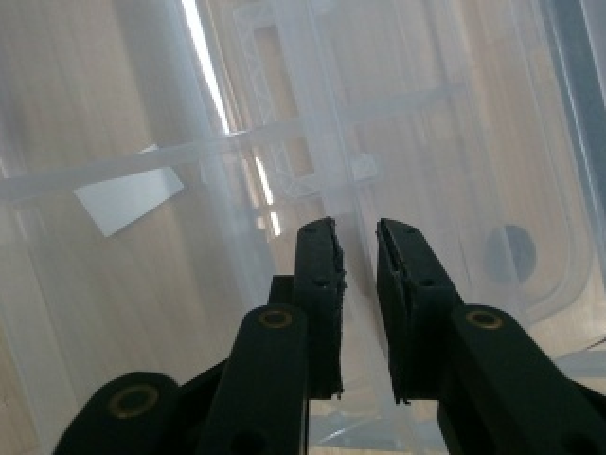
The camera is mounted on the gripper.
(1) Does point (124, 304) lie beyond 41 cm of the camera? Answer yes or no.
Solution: no
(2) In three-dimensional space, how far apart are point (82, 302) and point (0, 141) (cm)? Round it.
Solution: The actual distance between point (82, 302) and point (0, 141) is close to 10 cm.
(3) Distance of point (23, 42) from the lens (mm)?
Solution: Relative to the camera, point (23, 42) sits at a depth of 230 mm.
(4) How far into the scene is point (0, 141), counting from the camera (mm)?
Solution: Point (0, 141) is at a depth of 226 mm.
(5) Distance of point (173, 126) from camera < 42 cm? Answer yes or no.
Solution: yes
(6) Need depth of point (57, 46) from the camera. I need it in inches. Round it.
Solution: Relative to the camera, point (57, 46) sits at a depth of 9 in.
